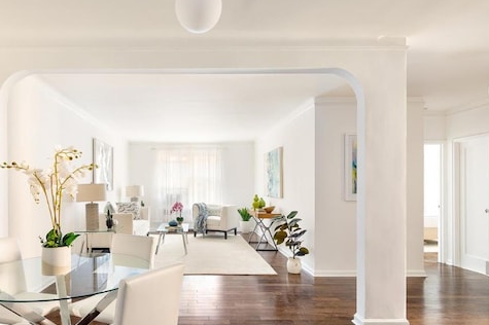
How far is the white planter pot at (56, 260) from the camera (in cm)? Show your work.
Edges: (41, 260), (72, 260)
Actual size ≈ 19.3 cm
Size in the image = 72 - 41 = 31 px
Focal length ≈ 340 px
Depth = focal length * actual size / size in the image = 340 * 19.3 / 31 = 211.7 cm
